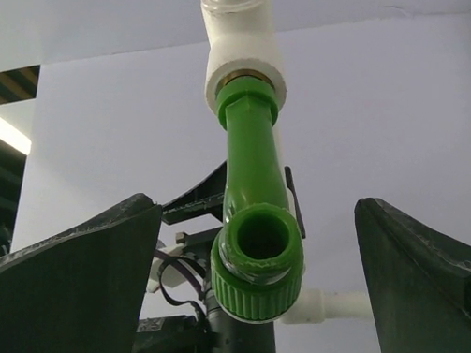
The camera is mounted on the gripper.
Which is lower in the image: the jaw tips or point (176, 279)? Point (176, 279).
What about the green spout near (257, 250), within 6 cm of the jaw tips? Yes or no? Yes.
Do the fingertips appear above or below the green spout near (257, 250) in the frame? Above.
